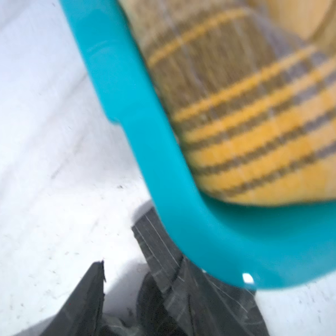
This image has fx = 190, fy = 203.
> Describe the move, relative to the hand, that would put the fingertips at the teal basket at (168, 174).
Right by 0.8cm, then up by 6.0cm, then back by 1.4cm
